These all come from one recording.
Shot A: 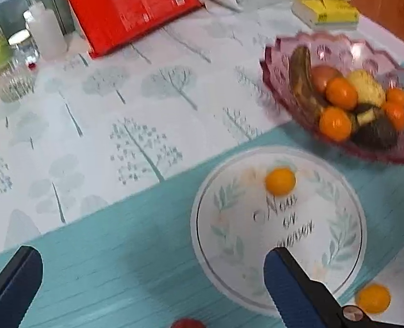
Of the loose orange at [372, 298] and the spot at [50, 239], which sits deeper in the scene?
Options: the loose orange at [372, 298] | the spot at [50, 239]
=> the spot at [50, 239]
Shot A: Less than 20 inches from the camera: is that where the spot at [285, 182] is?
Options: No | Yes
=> Yes
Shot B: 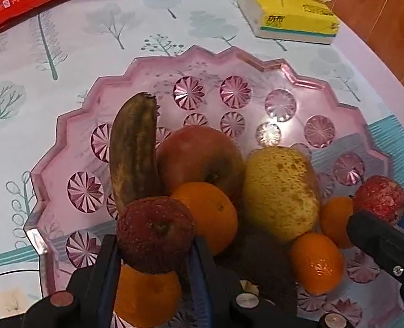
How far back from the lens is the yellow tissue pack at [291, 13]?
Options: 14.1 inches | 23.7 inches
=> 14.1 inches
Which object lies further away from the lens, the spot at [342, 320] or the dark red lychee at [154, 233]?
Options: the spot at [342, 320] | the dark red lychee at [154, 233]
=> the dark red lychee at [154, 233]
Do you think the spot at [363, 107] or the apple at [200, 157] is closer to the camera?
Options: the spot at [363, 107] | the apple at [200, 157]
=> the apple at [200, 157]
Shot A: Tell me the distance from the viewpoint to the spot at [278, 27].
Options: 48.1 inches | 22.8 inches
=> 22.8 inches
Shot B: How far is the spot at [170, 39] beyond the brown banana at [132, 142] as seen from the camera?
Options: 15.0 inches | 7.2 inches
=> 7.2 inches
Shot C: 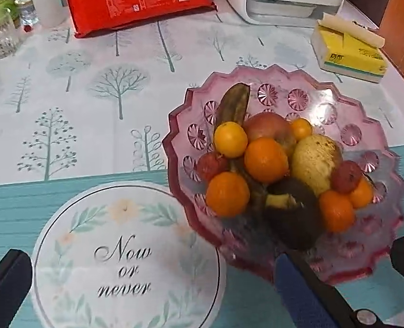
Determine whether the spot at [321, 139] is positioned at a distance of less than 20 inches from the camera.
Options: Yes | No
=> Yes
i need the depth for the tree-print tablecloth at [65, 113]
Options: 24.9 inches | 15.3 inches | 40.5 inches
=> 15.3 inches
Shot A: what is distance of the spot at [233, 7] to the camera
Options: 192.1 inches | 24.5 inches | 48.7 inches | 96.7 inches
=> 24.5 inches
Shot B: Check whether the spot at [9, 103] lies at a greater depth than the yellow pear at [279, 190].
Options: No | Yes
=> Yes
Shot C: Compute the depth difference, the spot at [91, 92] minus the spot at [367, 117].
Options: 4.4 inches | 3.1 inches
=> 3.1 inches
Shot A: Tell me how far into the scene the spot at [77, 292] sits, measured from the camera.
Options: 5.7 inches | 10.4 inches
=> 10.4 inches
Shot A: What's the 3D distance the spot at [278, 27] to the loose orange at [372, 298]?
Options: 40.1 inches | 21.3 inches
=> 21.3 inches
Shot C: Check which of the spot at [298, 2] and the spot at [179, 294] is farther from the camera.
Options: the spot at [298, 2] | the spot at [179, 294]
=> the spot at [298, 2]
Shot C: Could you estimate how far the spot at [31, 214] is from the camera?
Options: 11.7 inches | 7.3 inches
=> 11.7 inches
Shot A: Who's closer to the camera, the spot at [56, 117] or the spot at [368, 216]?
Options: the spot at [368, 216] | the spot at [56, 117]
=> the spot at [368, 216]
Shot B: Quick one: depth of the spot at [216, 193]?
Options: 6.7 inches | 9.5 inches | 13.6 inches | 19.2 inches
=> 6.7 inches
